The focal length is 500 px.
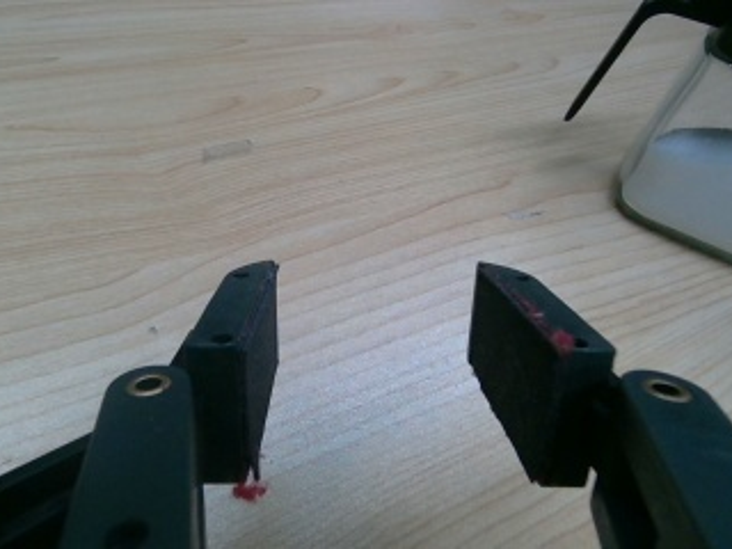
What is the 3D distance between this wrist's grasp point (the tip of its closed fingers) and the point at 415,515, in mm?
52

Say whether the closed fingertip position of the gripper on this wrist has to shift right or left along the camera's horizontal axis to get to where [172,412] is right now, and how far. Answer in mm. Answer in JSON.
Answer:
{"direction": "left", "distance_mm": 26}

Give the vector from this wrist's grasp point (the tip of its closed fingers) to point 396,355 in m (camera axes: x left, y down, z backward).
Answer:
(-0.008, 0.018, -0.037)

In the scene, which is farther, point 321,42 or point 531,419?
point 321,42

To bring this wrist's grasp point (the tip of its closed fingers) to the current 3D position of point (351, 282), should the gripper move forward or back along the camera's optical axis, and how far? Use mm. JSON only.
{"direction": "forward", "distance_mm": 53}

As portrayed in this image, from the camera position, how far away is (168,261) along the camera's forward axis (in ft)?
0.52

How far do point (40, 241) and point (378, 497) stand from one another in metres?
0.13

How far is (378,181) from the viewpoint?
206mm

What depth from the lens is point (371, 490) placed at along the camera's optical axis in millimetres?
121

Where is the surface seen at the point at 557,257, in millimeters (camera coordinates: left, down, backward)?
(-72, -7, -193)

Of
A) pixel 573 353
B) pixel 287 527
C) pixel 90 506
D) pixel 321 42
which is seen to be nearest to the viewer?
pixel 90 506

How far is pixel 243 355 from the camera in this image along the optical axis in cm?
7.1

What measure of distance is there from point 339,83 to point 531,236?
12.9 cm

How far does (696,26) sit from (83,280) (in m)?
0.48

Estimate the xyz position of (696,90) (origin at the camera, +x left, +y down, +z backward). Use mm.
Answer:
(-118, -66, -186)

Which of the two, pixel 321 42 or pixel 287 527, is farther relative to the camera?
pixel 321 42

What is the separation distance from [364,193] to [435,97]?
9.6 centimetres

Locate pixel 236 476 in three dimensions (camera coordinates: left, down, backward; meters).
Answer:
(0.020, 0.032, -0.076)

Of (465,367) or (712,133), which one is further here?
(712,133)

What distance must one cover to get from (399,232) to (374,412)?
0.07 meters

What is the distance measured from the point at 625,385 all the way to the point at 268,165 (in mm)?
162

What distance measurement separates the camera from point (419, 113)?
0.821 ft

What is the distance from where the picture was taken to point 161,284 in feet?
0.49

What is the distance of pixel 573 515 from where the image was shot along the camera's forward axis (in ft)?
0.42

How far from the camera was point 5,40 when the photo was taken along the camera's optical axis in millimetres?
233

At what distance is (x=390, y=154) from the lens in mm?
221

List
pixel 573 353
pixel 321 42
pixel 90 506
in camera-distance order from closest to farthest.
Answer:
1. pixel 90 506
2. pixel 573 353
3. pixel 321 42
